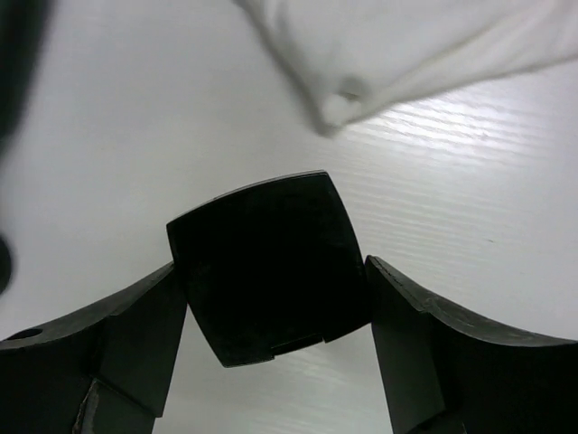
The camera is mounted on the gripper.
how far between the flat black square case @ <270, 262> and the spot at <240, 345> Best guess: 3.4 cm.
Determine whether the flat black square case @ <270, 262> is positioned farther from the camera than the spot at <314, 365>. No.
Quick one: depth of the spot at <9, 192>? 21.9 cm or so.
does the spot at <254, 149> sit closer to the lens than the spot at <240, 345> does No.
